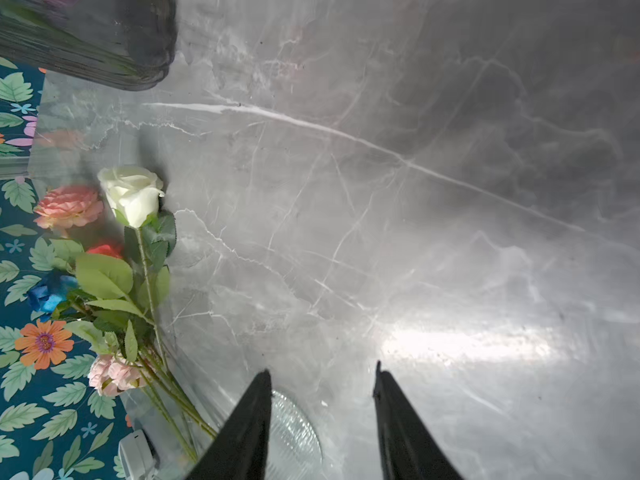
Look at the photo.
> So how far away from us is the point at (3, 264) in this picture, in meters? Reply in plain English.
Looking through the camera, the point at (3, 264) is about 0.596 m away.
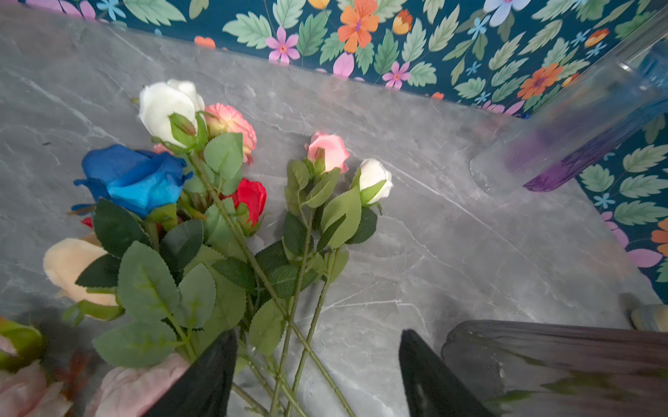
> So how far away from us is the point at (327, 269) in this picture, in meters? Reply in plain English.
Looking through the camera, the point at (327, 269) is about 0.241 m away.
